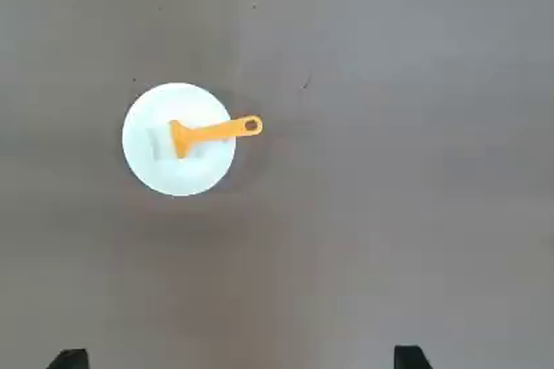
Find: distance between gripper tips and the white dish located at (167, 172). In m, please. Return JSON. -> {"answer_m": 0.433}
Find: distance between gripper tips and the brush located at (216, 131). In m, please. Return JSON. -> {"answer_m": 0.408}
